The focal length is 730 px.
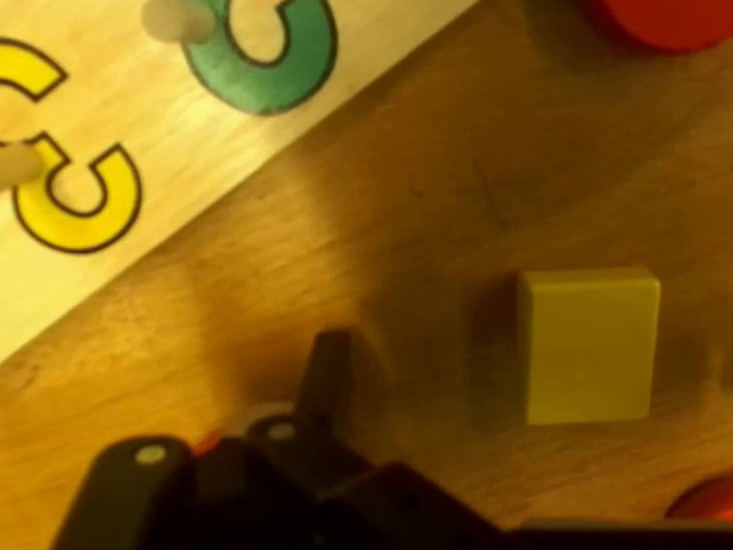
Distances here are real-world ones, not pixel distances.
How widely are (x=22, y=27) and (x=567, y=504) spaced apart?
154mm

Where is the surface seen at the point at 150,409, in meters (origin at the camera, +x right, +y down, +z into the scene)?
(-0.048, 0.030, 0.169)

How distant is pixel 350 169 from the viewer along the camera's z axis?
0.150 metres

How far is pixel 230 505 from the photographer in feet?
0.370

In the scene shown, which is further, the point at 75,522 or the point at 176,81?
the point at 176,81

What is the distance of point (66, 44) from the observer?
13.1 centimetres

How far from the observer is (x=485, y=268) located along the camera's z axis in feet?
0.514

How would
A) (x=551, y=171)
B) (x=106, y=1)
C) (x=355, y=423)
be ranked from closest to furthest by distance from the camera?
(x=106, y=1), (x=551, y=171), (x=355, y=423)

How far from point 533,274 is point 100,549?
0.098 metres

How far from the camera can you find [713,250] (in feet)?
0.508

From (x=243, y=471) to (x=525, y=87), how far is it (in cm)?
9.0

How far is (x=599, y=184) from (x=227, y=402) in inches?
3.73

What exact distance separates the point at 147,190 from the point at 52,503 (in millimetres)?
85

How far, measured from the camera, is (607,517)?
0.583ft

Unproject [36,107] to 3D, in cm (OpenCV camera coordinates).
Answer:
(-5.9, -3.0, 13.4)

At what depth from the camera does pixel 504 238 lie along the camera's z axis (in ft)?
0.506

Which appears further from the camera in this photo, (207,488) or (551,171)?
(551,171)

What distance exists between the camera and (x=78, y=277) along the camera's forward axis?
0.146 m

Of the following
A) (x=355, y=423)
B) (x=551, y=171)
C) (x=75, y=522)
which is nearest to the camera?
(x=75, y=522)

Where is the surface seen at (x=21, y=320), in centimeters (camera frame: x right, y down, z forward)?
(-6.8, 0.9, 14.9)

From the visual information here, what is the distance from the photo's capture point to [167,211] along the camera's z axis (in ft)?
0.463

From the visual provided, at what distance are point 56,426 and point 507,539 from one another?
121 millimetres

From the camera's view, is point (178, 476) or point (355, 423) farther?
point (355, 423)
